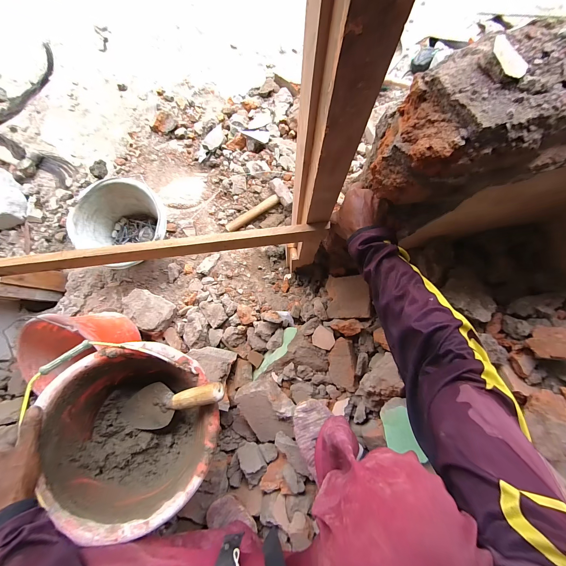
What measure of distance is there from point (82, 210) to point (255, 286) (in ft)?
1.792

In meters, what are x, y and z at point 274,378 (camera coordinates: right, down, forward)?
(-0.023, 0.253, 0.669)

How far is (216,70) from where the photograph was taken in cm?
107.5

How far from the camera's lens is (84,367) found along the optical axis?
0.447 meters

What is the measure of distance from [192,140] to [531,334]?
1156 mm

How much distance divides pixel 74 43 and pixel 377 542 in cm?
218.0

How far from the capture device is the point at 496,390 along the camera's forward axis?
0.262 m

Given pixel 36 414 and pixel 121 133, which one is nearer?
pixel 36 414

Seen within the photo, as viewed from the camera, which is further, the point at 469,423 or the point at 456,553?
the point at 469,423

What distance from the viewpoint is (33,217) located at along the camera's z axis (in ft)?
3.031

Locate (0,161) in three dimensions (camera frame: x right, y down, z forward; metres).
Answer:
(-1.093, -0.470, 0.971)

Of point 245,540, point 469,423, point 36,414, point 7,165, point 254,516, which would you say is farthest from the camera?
point 7,165

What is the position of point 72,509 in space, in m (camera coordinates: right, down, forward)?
(-0.326, 0.351, 0.390)

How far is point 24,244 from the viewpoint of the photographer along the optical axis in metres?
0.913

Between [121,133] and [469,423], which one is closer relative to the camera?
[469,423]

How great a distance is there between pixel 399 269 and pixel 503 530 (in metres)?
0.270

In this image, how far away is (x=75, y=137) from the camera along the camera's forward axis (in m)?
1.007

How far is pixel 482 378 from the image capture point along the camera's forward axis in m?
0.271

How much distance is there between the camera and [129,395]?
1.903 feet

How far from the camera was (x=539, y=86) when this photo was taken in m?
0.248

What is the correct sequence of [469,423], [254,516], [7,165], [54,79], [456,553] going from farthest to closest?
[54,79], [7,165], [254,516], [469,423], [456,553]

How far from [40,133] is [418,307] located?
150.2 centimetres

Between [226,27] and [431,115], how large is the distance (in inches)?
66.98
